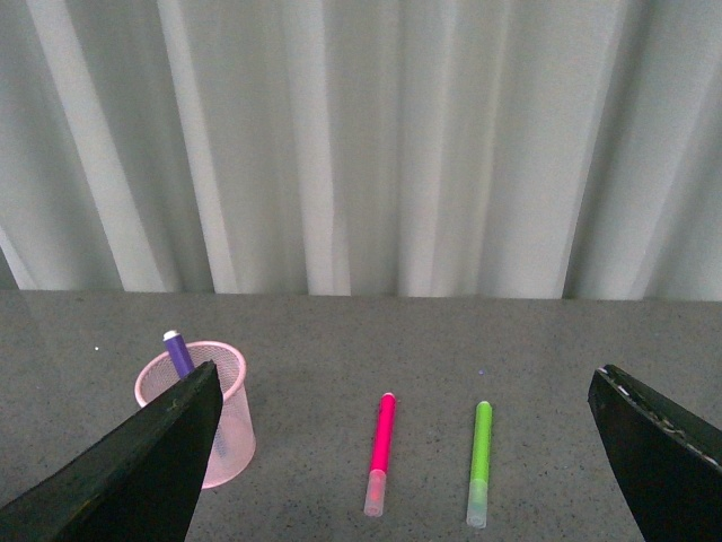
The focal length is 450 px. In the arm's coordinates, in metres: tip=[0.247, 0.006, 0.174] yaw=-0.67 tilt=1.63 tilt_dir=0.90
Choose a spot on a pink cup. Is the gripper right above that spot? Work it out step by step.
Pink cup: pixel (234, 443)
Spot straight below the gripper: below the picture
Gap right in the picture ≈ -0.120 m
Gap up in the picture ≈ 0.190 m
Picture right, in the arm's axes = (cos(yaw), sin(yaw)) = (cos(-0.67), sin(-0.67)) = (0.784, -0.621)
Picture up, in the arm's axes = (-sin(yaw), cos(yaw)) = (0.621, 0.784)
Move = gap right × picture right + gap up × picture up = -0.120 × (0.784, -0.621) + 0.190 × (0.621, 0.784) = (0.024, 0.223) m
Target = tip + move = (0.247, 0.006) + (0.024, 0.223) = (0.271, 0.229) m
Distance to move = √(0.024² + 0.223²) = 0.224 m
Lined up (within 0.02 m)? 0.224 ≥ 0.02, so no
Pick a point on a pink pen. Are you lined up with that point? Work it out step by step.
Pink pen: pixel (387, 407)
Spot straight below the gripper: below the picture
Gap right in the picture ≈ 0.011 m
Gap up in the picture ≈ 0.263 m
Picture right, in the arm's axes = (cos(yaw), sin(yaw)) = (cos(-0.67), sin(-0.67)) = (0.784, -0.621)
Picture up, in the arm's axes = (-sin(yaw), cos(yaw)) = (0.621, 0.784)
Move = gap right × picture right + gap up × picture up = 0.011 × (0.784, -0.621) + 0.263 × (0.621, 0.784) = (0.172, 0.199) m
Target = tip + move = (0.247, 0.006) + (0.172, 0.199) = (0.419, 0.205) m
Distance to move = √(0.172² + 0.199²) = 0.263 m
Lined up (within 0.02 m)? 0.263 ≥ 0.02, so no
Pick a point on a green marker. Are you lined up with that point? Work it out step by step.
Green marker: pixel (482, 428)
Spot straight below the gripper: below the picture
Gap right in the picture ≈ 0.100 m
Gap up in the picture ≈ 0.236 m
Picture right, in the arm's axes = (cos(yaw), sin(yaw)) = (cos(-0.67), sin(-0.67)) = (0.784, -0.621)
Picture up, in the arm's axes = (-sin(yaw), cos(yaw)) = (0.621, 0.784)
Move = gap right × picture right + gap up × picture up = 0.100 × (0.784, -0.621) + 0.236 × (0.621, 0.784) = (0.225, 0.123) m
Target = tip + move = (0.247, 0.006) + (0.225, 0.123) = (0.472, 0.129) m
Distance to move = √(0.225² + 0.123²) = 0.256 m
Lined up (within 0.02 m)? 0.256 ≥ 0.02, so no
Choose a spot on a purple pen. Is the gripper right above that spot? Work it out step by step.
Purple pen: pixel (174, 341)
Spot straight below the gripper: below the picture
Gap right in the picture ≈ -0.164 m
Gap up in the picture ≈ 0.221 m
Picture right, in the arm's axes = (cos(yaw), sin(yaw)) = (cos(-0.67), sin(-0.67)) = (0.784, -0.621)
Picture up, in the arm's axes = (-sin(yaw), cos(yaw)) = (0.621, 0.784)
Move = gap right × picture right + gap up × picture up = -0.164 × (0.784, -0.621) + 0.221 × (0.621, 0.784) = (0.009, 0.275) m
Target = tip + move = (0.247, 0.006) + (0.009, 0.275) = (0.256, 0.281) m
Distance to move = √(0.009² + 0.275²) = 0.275 m
Lined up (within 0.02 m)? 0.275 ≥ 0.02, so no
